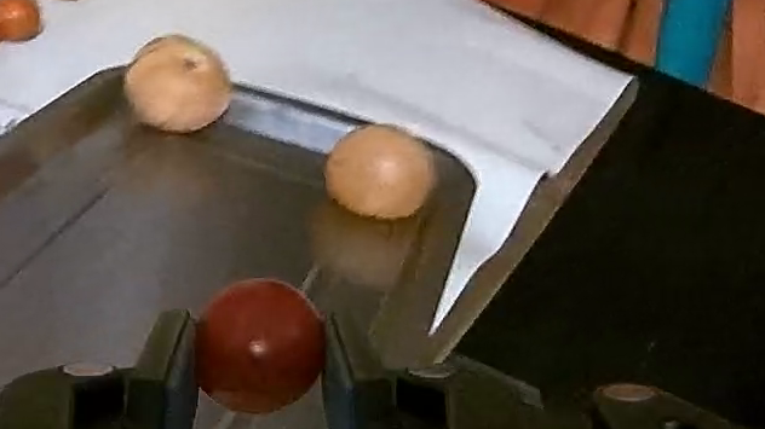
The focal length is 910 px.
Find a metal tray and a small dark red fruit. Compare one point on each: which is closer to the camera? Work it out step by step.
Metal tray: pixel (84, 224), depth ≈ 37.8 cm
Small dark red fruit: pixel (259, 332), depth ≈ 12.9 cm
Comparison: 12.9 < 37.8
Answer: small dark red fruit
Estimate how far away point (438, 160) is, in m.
0.452
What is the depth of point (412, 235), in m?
0.403
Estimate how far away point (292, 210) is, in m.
0.409
